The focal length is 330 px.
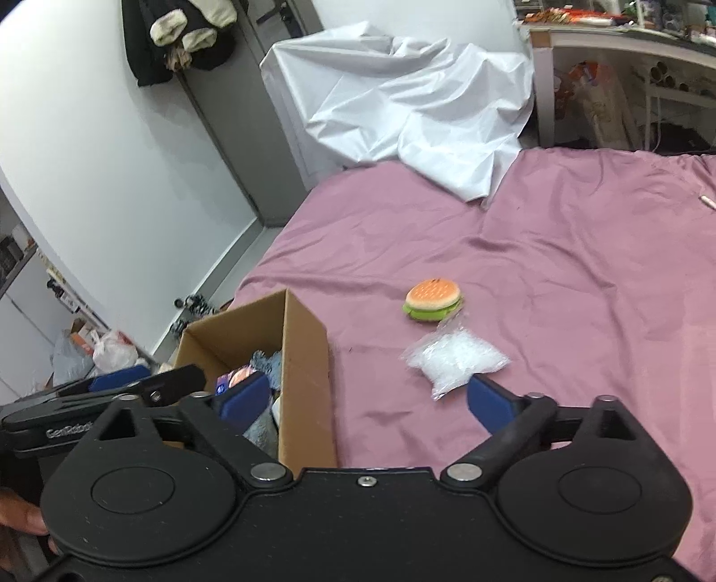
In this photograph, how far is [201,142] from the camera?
1.336m

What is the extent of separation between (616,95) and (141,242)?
67.52 inches

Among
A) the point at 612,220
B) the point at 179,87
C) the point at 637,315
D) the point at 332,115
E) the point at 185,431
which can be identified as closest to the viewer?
the point at 185,431

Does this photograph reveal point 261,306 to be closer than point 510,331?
No

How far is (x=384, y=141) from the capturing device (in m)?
0.664

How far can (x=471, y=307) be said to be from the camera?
13.45 inches

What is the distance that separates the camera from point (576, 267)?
31.8 centimetres

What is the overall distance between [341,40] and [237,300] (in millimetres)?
690

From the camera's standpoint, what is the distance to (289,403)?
0.248 m

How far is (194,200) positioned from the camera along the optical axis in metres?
1.360

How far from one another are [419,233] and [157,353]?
1273 millimetres

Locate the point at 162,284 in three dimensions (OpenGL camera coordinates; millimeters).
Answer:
(-892, 46, -1257)

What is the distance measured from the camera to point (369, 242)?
493 mm

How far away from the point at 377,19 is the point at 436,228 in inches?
32.74

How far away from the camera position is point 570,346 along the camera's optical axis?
26.3 centimetres

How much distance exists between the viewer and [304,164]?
876 millimetres

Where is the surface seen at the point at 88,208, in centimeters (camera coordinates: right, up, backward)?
(-106.3, 33.0, -90.8)

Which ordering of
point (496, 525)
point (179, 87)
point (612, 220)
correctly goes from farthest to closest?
point (179, 87)
point (612, 220)
point (496, 525)

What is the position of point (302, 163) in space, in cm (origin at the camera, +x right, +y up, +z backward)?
(-18.1, 36.9, -87.3)

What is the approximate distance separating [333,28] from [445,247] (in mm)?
952

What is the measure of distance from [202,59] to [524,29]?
1112 mm

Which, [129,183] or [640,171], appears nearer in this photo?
[640,171]

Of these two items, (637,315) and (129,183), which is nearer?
(637,315)
